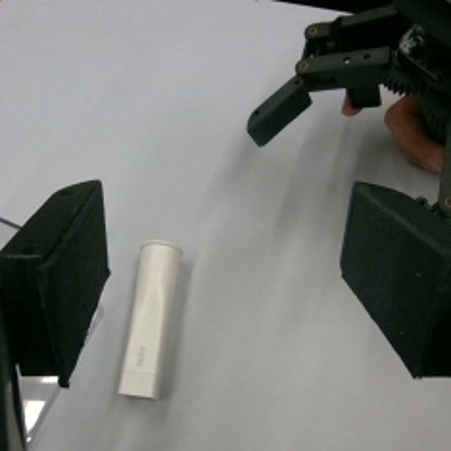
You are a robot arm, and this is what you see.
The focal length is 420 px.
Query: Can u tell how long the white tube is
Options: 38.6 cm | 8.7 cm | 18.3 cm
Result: 8.7 cm
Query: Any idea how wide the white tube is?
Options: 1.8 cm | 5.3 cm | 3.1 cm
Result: 1.8 cm
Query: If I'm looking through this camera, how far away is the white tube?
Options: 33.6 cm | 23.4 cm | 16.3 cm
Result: 23.4 cm
